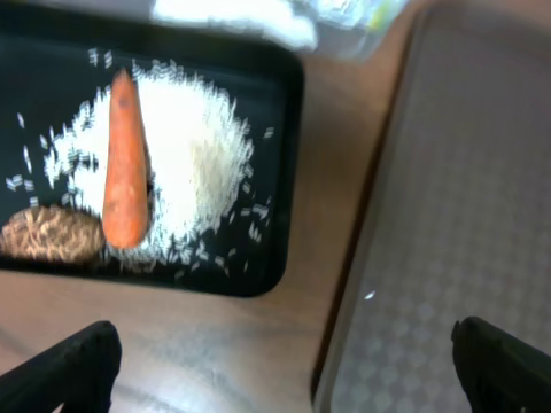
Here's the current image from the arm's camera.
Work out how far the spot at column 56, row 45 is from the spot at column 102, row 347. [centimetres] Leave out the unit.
29.3
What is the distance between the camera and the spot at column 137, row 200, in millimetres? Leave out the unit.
255
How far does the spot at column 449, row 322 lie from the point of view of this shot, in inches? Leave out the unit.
11.1
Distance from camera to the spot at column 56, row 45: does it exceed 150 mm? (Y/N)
Y
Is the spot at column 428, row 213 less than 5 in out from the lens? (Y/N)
N
